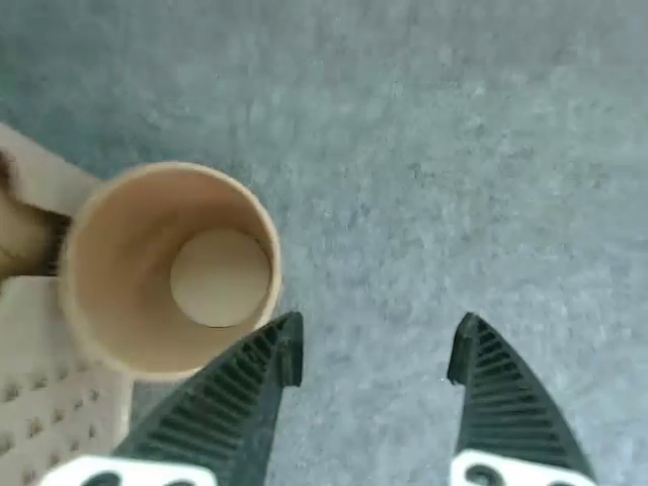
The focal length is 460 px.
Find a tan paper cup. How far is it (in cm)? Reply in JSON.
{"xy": [169, 272], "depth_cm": 23.9}
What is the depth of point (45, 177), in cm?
15.9
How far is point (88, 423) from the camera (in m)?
0.193
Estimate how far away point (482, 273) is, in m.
0.247
